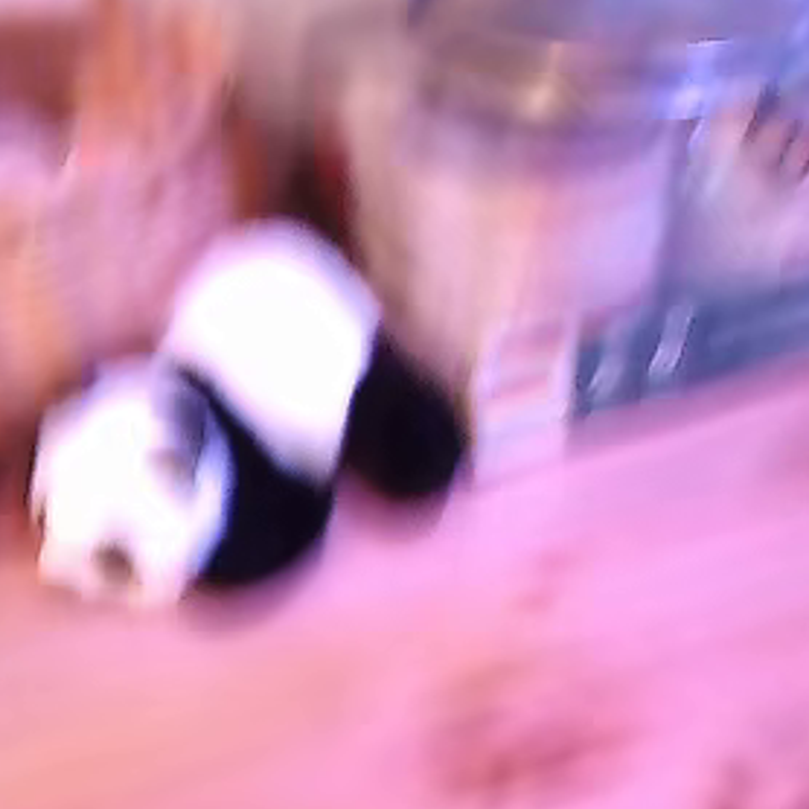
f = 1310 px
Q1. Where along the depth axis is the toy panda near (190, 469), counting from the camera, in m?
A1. About 0.45 m.

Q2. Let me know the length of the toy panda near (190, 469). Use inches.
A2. About 6 in.

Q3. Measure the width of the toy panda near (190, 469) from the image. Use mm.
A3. About 102 mm.

